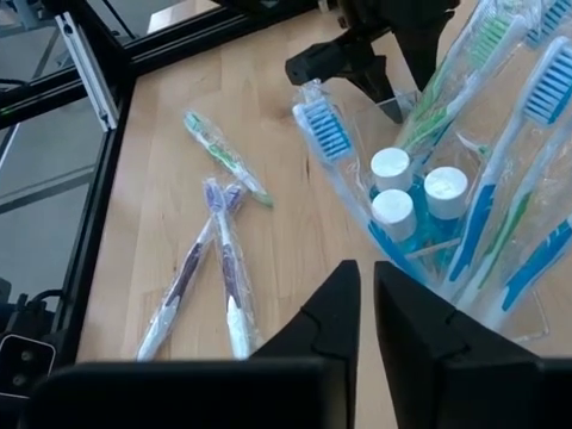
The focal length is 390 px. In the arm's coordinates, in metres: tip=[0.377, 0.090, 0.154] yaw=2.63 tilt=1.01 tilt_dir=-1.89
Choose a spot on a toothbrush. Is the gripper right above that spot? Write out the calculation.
Toothbrush: pixel (553, 82)
Where the gripper would land: (427, 391)
Offset right in the picture ≈ 0.070 m
Offset up in the picture ≈ 0.069 m
Picture right, in the arm's axes = (cos(yaw), sin(yaw)) = (cos(2.63), sin(2.63)) = (-0.872, 0.490)
Picture up, in the arm's axes = (-sin(yaw), cos(yaw)) = (-0.490, -0.872)
Move = offset right · picture right + offset up · picture up = 0.070 · (-0.872, 0.490) + 0.069 · (-0.490, -0.872) = (-0.095, -0.026) m
Goal = tip + move = (0.377, 0.090) + (-0.095, -0.026) = (0.282, 0.064) m
Length of the move = √((-0.095)² + (-0.026)²) = 0.098 m
Lined up (within 0.02 m)? 0.098 ≥ 0.02, so no
